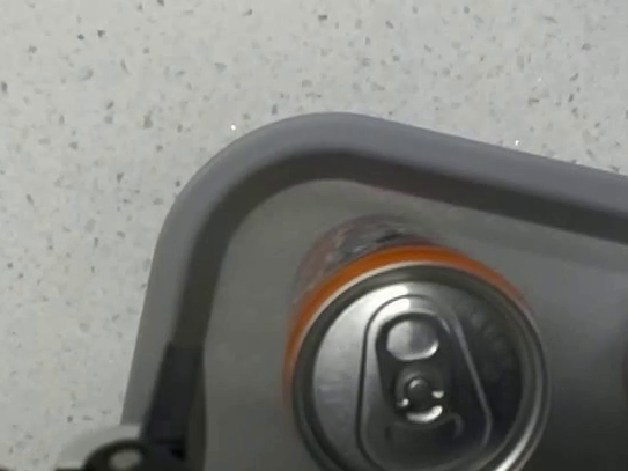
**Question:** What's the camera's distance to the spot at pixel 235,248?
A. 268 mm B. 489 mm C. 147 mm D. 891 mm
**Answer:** A

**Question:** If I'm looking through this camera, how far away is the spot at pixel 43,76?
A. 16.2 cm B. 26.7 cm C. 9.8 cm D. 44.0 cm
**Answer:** B

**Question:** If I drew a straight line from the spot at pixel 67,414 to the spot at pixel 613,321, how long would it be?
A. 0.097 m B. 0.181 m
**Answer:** B

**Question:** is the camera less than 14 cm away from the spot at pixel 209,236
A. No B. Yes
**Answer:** A

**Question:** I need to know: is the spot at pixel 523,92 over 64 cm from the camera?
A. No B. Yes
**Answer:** A

